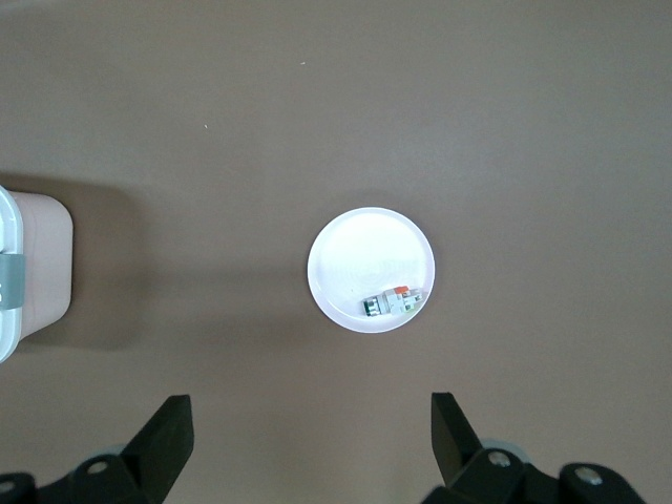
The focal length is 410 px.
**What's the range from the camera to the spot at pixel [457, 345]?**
approx. 615 millimetres

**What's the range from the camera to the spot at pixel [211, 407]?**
approx. 636 millimetres

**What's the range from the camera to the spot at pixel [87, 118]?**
approx. 597 millimetres

